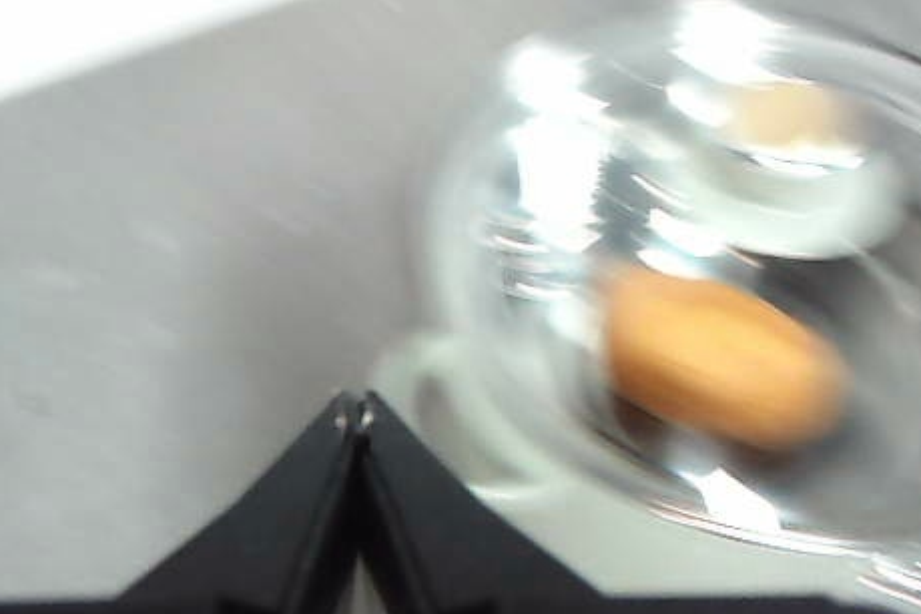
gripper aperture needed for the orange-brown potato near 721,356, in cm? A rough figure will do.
About 6 centimeters.
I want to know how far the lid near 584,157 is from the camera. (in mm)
About 402 millimeters.
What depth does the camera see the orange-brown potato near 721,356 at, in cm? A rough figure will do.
About 35 centimeters.
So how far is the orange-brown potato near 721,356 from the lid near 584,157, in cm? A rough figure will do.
About 10 centimeters.
